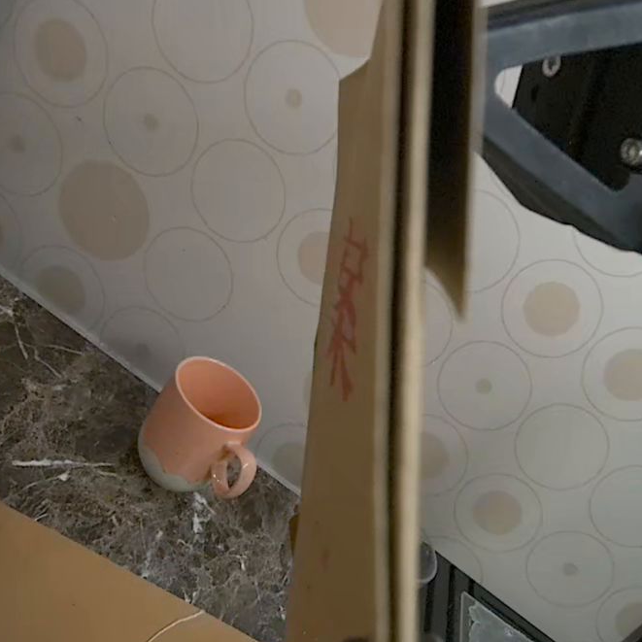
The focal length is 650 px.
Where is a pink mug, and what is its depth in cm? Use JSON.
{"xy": [178, 420], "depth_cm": 58.0}
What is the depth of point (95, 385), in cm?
65.8
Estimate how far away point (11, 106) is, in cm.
70.4
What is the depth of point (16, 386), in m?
0.60
